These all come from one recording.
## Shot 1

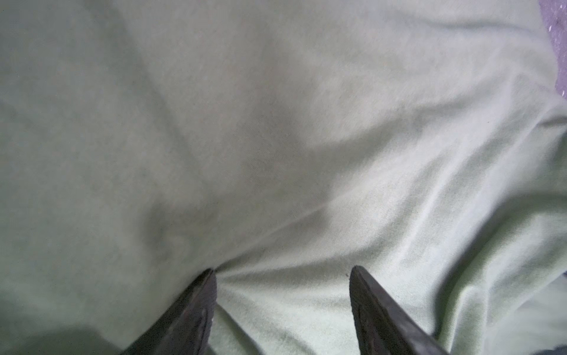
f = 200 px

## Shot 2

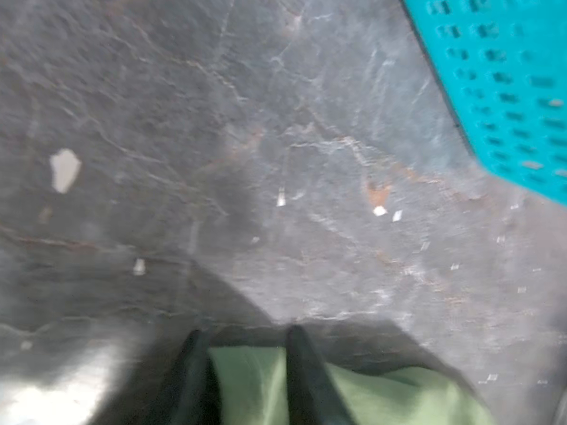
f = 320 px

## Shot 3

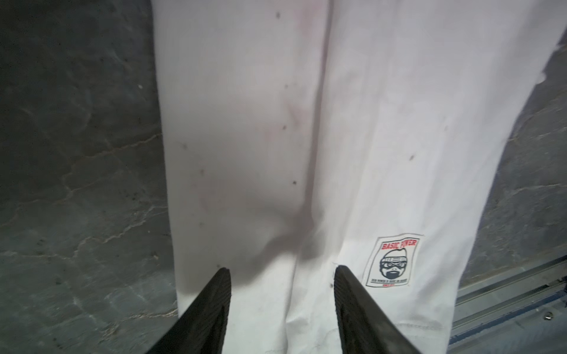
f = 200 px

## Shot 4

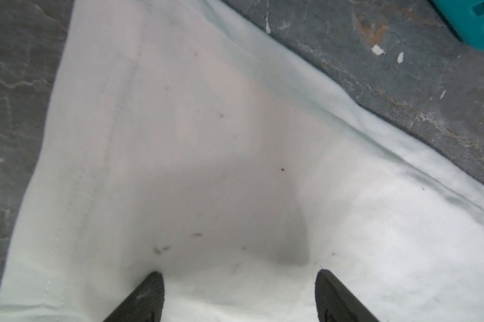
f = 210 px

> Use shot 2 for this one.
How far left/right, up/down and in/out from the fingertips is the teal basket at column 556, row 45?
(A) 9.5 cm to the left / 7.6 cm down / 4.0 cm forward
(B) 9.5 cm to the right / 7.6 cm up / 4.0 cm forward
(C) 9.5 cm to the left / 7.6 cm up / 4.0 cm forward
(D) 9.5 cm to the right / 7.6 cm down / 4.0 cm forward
B
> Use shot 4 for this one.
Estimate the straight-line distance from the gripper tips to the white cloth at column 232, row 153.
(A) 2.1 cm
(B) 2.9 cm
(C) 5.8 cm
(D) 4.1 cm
C
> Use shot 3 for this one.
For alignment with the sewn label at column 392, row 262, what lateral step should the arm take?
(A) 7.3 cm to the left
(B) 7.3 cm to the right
B
